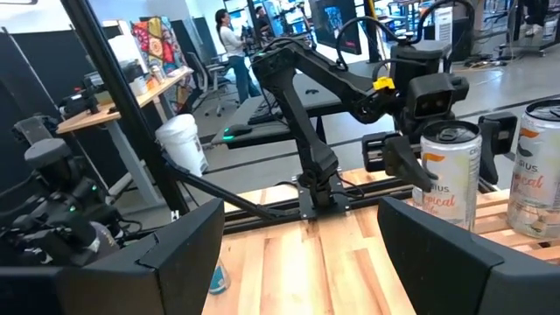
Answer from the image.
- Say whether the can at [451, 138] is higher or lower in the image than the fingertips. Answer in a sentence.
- In the image, the can at [451, 138] appears higher than the fingertips.
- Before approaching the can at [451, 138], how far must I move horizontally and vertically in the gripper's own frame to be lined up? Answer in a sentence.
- You'd move 0.186 m right and 0.033 m down.
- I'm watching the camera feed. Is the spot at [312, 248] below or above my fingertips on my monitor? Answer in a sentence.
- The spot at [312, 248] appears below the fingertips in the image.
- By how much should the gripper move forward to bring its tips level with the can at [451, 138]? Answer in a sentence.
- The can at [451, 138] is 0.208 m ahead.
